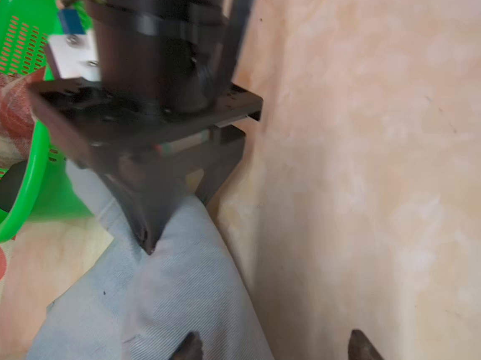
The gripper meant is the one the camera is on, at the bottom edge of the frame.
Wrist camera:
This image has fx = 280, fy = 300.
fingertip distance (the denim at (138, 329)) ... 8.1 cm
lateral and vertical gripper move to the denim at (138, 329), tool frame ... left: 6.7 cm, down: 3.3 cm
